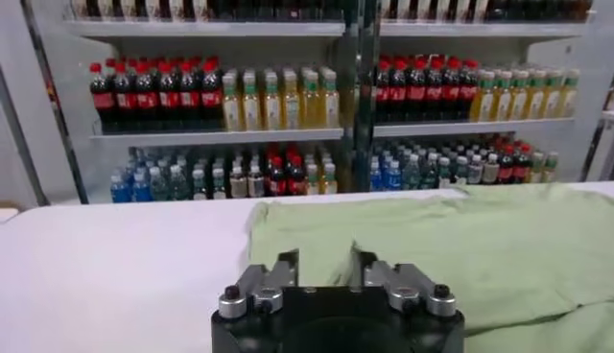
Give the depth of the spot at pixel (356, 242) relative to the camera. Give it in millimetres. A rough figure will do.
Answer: 372 mm
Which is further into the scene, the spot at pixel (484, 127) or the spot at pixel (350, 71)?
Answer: The spot at pixel (484, 127)
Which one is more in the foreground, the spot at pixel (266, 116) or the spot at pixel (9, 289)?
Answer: The spot at pixel (9, 289)
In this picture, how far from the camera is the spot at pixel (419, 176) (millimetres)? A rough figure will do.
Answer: 1284 mm
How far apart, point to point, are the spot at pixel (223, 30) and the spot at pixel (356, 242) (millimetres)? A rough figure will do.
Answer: 903 mm
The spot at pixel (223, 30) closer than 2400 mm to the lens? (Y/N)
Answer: Y
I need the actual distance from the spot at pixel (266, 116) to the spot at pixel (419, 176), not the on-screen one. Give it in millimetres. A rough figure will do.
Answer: 660 mm
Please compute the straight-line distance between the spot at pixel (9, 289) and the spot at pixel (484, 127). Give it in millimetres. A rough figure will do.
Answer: 1374 mm
